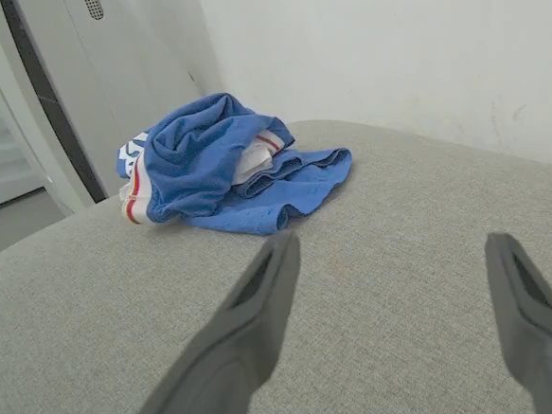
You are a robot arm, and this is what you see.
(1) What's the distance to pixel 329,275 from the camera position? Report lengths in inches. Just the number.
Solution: 12.6
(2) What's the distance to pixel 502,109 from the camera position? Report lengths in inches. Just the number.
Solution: 23.3
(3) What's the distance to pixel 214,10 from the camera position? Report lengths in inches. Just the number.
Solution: 41.9
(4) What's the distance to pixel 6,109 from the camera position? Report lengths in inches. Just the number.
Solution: 46.3
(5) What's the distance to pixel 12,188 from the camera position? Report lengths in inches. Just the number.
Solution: 65.0
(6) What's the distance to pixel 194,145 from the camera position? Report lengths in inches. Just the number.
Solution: 17.7
